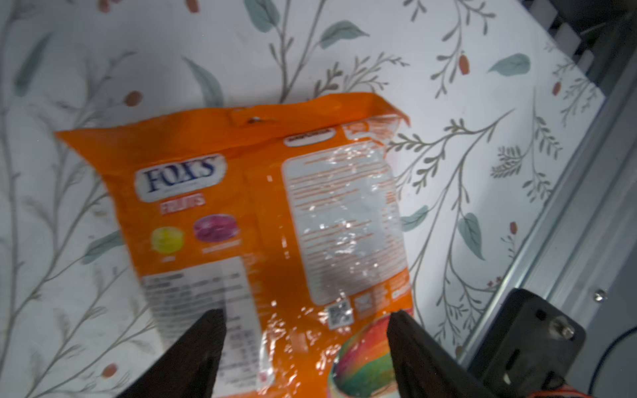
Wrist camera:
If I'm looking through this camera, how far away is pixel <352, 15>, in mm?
Approx. 123mm
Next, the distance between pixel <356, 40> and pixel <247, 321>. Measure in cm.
Approx. 14.5cm
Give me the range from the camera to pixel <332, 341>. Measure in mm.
Approx. 105mm
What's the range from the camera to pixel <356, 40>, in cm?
Approx. 12.5cm
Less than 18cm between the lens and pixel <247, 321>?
Yes
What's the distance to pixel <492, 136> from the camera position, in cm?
Approx. 15.0cm
